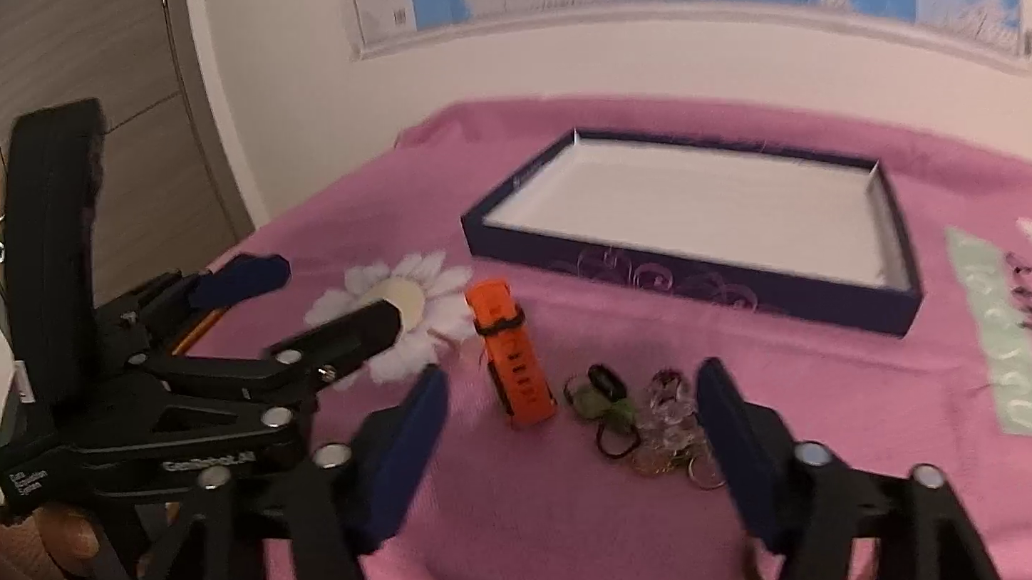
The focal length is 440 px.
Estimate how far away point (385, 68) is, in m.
0.619
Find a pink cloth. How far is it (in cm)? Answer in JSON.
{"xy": [544, 568], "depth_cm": 13.2}
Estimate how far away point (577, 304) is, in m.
0.257
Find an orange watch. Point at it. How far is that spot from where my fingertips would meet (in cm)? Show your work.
Where the fingertips would meet: at (572, 380), depth ≈ 12.9 cm
Orange watch: at (513, 365), depth ≈ 16.2 cm
Forward = object depth - fingertip depth = 16.2 - 12.9 = 3.3 cm
Right of the fingertips ≈ -2.2 cm
Down from the fingertips ≈ 0.4 cm
Total distance = √(forward² + right² + down²) = √(3.3² + (-2.2)² + 0.4²) = 4.0 cm
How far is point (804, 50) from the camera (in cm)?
35.9
